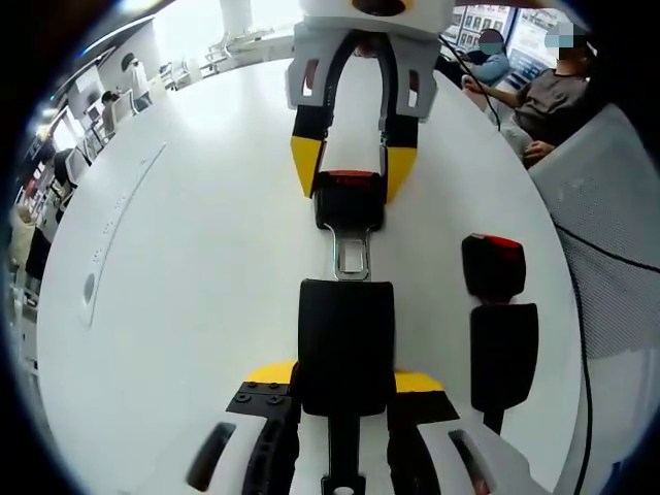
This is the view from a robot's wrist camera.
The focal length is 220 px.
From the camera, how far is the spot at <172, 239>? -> around 153 mm
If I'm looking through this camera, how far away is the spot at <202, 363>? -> around 117 mm
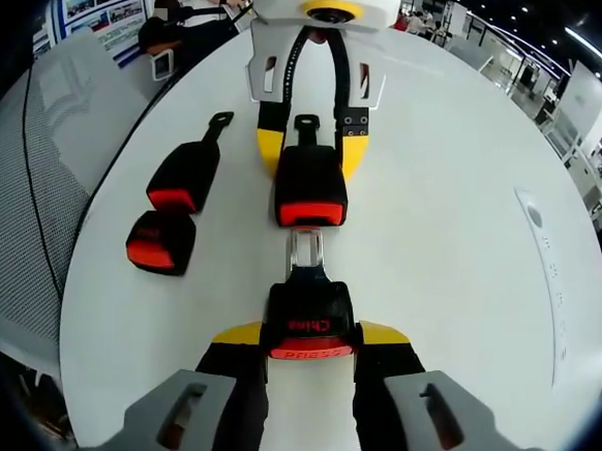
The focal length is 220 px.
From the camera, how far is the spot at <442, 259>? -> around 155 mm
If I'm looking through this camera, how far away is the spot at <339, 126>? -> around 158 mm
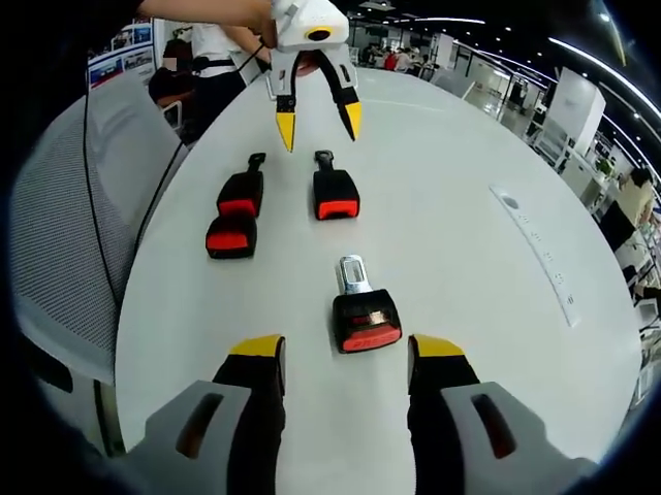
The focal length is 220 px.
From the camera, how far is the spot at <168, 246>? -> around 209 mm
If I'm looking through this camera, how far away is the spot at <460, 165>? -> around 376 mm
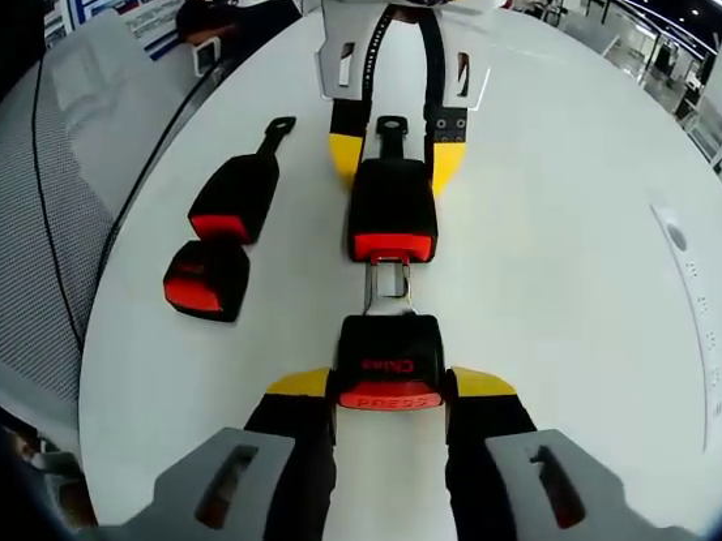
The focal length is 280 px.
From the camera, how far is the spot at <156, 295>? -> around 161 mm
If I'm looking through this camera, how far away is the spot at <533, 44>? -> around 422 mm
